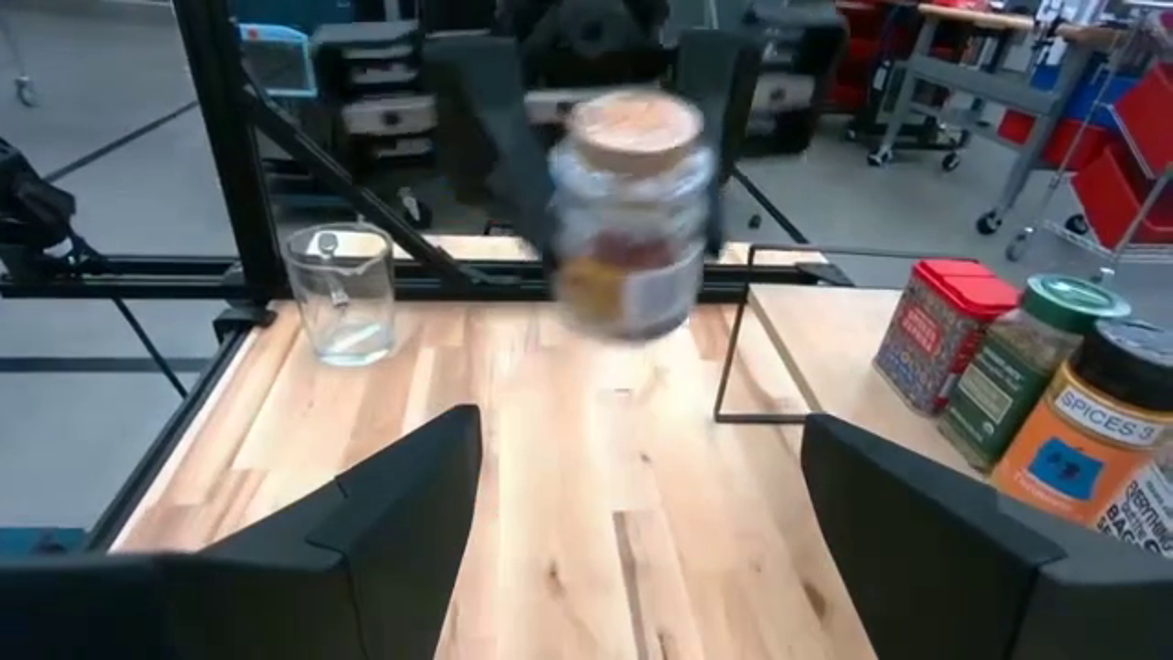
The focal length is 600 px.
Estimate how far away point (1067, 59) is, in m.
2.945
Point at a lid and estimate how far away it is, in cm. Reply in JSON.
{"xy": [1065, 301], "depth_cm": 28.8}
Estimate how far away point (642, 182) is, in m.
0.134
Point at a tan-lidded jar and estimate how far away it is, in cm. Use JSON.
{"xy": [633, 162], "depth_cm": 13.2}
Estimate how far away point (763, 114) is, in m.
0.229
